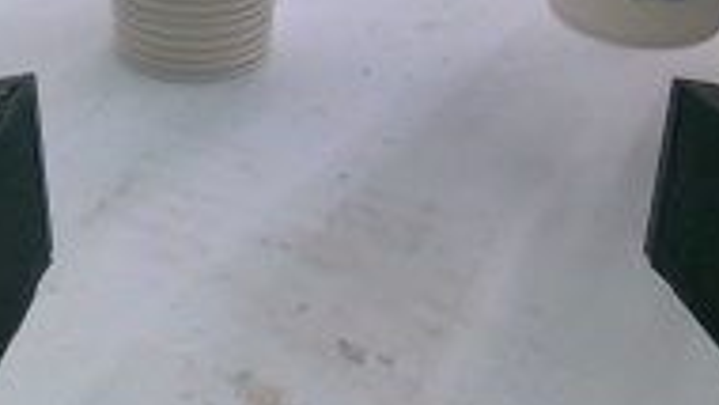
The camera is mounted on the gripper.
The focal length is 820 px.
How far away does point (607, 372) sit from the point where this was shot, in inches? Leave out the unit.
10
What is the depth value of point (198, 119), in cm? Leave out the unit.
32
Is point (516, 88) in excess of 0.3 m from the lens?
Yes.
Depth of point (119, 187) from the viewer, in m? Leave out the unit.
0.28
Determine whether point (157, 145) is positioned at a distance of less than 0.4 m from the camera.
Yes.
